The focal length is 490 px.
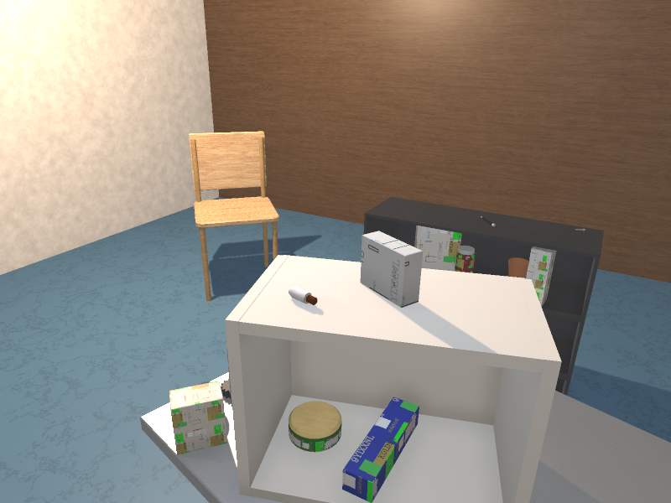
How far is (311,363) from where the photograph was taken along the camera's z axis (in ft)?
2.780

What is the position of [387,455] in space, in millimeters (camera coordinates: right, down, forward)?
(75, 293, 703)

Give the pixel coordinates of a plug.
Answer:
(302,296)

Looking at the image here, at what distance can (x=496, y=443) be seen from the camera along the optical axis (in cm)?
76.8

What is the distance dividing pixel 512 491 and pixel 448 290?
0.268 metres

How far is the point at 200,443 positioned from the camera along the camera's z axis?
77.6 cm

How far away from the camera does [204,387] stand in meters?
0.784

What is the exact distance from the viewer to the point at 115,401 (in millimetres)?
1938

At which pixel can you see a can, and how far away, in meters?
[314, 426], 0.761 meters

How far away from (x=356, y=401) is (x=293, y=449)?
0.486ft

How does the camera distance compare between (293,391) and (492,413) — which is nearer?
(492,413)

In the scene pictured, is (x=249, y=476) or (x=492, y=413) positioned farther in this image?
(x=492, y=413)

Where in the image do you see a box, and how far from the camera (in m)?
[198, 417], 0.757 m

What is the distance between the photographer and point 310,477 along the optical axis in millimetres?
714

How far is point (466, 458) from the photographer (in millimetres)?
752

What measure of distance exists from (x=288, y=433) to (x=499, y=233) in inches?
46.02

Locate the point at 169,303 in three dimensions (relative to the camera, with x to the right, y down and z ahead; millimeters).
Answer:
(-904, 286, 2673)

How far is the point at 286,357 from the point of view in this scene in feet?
2.702

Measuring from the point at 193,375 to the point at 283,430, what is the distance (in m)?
1.414

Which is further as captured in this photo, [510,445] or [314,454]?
[314,454]
